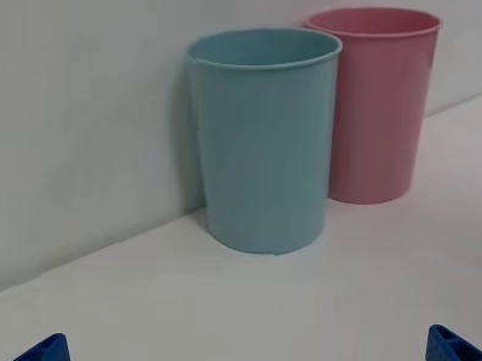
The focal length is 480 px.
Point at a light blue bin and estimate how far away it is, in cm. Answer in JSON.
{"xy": [264, 138], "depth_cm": 48.3}
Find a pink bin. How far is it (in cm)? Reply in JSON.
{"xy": [373, 104], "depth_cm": 56.8}
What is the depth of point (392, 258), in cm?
54.9
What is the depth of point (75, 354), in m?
0.45
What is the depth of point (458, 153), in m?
0.76
